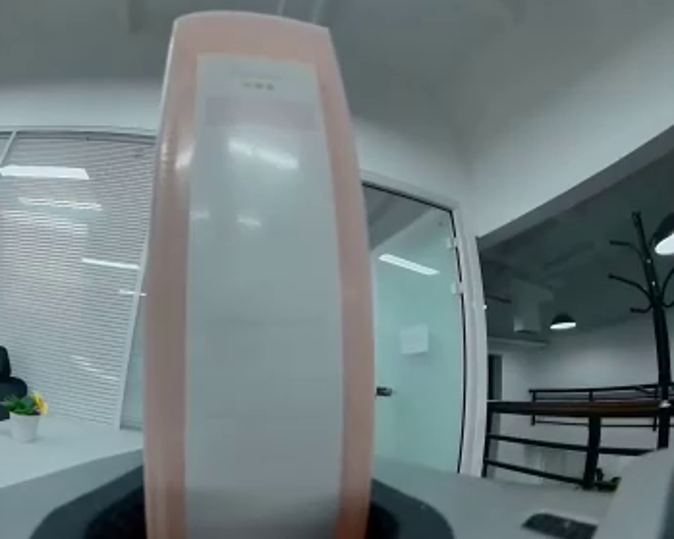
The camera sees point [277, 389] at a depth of 6.3 cm.
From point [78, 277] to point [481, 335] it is 246.3 cm.
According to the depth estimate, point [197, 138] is 7.0 cm from the camera.
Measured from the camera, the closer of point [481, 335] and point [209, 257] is point [209, 257].
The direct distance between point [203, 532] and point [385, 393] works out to 263.2 cm.
